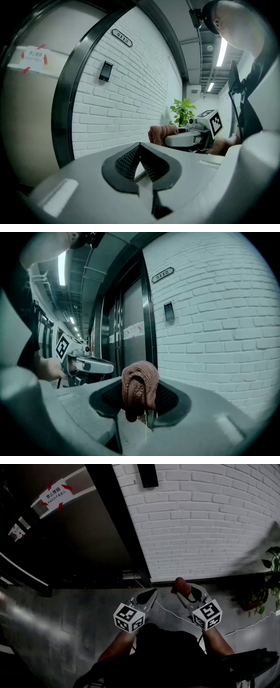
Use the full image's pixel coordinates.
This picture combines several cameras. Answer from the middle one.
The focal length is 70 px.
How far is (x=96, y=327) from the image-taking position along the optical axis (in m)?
2.020

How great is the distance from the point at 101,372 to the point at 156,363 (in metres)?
0.491

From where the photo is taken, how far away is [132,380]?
0.215ft

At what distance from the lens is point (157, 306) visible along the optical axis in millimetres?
556

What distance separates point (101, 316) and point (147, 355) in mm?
2278

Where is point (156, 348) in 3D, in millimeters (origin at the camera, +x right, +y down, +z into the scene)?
(134, 37, 562)

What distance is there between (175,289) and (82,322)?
545.4cm

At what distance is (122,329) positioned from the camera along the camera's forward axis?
1.334m

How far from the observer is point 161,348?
537 mm

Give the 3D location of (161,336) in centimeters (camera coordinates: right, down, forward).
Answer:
(17.3, -6.0, 53.6)

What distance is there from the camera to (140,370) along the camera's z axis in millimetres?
68

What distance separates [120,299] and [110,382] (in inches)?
67.05

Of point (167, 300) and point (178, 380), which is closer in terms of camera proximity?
point (178, 380)

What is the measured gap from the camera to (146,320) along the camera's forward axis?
0.594 m

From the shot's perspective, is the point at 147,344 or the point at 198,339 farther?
the point at 147,344

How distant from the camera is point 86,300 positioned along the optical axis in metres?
1.907

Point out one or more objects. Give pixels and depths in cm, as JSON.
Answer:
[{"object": "folded reddish-brown cloth", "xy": [139, 387], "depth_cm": 6.5}]
